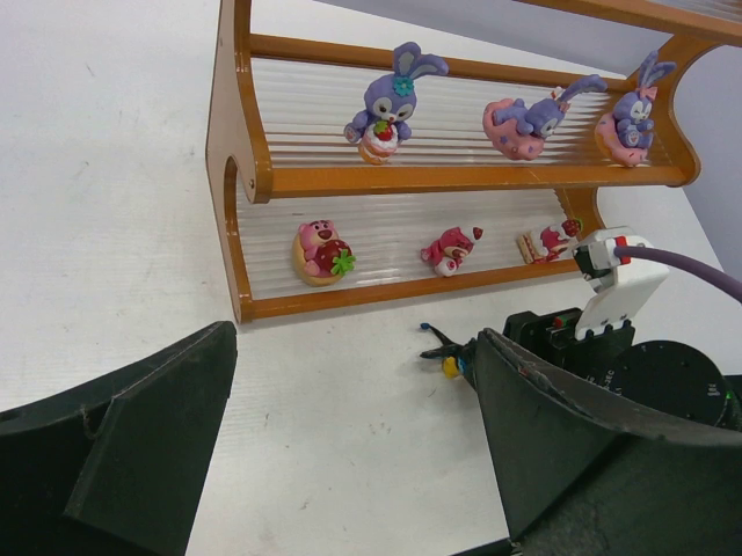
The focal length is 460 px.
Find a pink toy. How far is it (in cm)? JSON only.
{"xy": [452, 248], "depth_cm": 48.3}
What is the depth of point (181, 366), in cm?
10.7
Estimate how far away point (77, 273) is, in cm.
38.0
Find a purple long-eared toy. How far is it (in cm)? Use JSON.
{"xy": [390, 97], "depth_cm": 30.4}
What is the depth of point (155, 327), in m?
0.387
